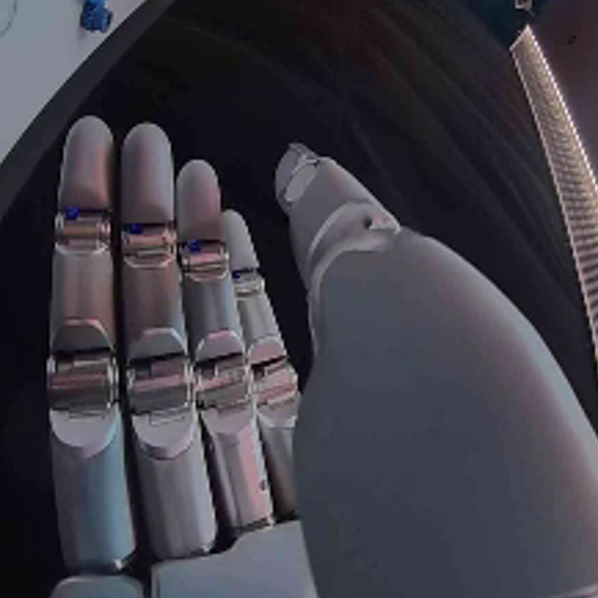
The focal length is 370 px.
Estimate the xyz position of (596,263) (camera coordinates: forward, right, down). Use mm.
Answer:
(1302, 1304, -130)

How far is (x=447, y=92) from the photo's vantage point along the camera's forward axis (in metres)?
1.295

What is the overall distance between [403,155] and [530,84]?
6.415 ft

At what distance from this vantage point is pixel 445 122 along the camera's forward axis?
1173 mm

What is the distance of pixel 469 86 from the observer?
1463 mm

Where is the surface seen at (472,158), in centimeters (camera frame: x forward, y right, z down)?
(118.6, 60.8, -40.3)

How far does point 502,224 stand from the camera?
1129mm

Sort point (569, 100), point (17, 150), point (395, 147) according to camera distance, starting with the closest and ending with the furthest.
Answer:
point (17, 150), point (395, 147), point (569, 100)

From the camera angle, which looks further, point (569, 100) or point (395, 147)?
point (569, 100)

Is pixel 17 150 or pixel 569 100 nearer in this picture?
pixel 17 150

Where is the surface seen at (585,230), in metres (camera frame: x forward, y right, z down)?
(1.400, 1.333, -0.264)

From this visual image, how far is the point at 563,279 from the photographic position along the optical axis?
4.155 ft

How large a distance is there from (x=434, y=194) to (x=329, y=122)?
13.37 inches

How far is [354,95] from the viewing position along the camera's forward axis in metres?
0.944

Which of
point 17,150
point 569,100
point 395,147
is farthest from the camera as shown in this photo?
point 569,100

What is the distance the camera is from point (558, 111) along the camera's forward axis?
5.850ft

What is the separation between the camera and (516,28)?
2317mm

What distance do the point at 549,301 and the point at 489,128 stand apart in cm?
66.1

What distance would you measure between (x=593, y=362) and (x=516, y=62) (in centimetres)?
207.8

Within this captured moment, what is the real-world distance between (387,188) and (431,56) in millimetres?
844

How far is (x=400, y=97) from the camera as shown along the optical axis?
1074 millimetres

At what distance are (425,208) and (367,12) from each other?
0.728 meters
